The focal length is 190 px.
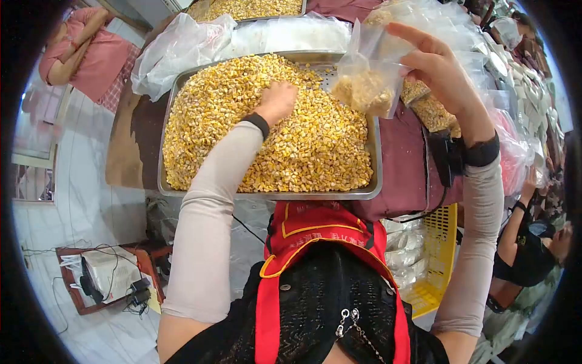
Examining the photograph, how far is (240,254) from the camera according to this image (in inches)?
43.31

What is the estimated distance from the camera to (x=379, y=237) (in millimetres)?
421

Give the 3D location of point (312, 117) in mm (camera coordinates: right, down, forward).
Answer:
(39, -146, 421)

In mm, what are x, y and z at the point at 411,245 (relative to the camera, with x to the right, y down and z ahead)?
(674, 386, 876)

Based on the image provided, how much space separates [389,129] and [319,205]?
0.274 m

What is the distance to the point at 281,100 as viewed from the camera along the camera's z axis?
1.143 feet

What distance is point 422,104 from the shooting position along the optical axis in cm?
38.2

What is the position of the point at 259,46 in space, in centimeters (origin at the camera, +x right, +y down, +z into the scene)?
(-10.6, -39.3, 44.3)

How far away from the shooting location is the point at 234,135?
0.849 ft

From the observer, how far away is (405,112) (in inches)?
16.88

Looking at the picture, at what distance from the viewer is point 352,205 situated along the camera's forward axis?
445 millimetres

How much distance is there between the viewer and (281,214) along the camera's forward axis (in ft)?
1.662

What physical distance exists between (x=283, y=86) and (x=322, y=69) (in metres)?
0.159

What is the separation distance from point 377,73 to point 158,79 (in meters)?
0.616

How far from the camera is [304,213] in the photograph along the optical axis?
0.476 metres
